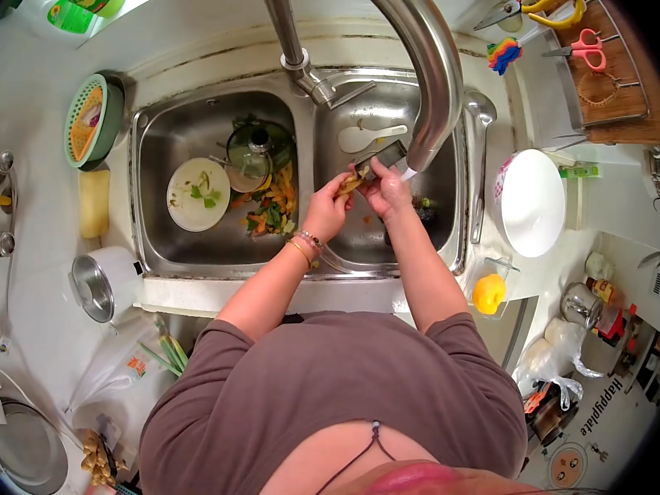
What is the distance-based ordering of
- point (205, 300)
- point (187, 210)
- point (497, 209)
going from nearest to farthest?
point (497, 209), point (205, 300), point (187, 210)

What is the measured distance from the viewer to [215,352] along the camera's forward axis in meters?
0.265

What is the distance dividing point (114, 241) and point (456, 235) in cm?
82.7

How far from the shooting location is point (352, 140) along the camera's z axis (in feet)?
1.936

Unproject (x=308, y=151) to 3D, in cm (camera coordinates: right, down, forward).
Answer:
(-4.0, -18.8, 47.0)

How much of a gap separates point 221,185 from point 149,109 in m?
0.282

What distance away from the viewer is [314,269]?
1.691ft

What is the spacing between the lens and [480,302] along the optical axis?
1.490ft

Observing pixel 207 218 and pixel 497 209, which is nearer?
pixel 497 209

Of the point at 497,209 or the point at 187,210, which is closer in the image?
the point at 497,209

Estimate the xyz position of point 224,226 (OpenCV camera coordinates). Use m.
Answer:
(-0.286, -0.056, 0.648)

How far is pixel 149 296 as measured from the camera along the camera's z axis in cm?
51.4

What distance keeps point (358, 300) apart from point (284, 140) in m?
0.425

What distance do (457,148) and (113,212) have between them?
0.828m

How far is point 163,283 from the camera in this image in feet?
1.666

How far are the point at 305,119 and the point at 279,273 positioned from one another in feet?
1.005

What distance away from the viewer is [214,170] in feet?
1.870

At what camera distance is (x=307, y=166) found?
1.562 feet

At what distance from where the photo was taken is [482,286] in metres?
0.450

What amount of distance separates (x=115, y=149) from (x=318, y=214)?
0.555 metres

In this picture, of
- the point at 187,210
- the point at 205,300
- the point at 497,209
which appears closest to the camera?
the point at 497,209

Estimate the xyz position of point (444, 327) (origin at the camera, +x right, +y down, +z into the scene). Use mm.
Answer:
(174, 119, 341)

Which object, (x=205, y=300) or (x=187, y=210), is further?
(x=187, y=210)
